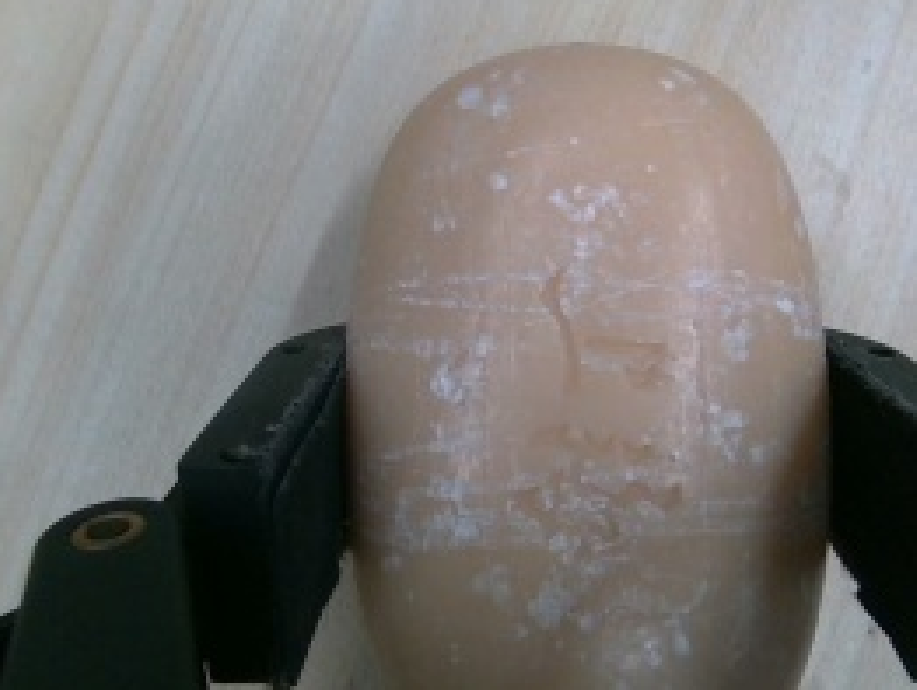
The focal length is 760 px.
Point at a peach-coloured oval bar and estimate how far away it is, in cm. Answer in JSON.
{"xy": [582, 390], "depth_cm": 7.3}
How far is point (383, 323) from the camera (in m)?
0.080
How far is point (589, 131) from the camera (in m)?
0.080
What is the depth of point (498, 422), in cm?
7.3
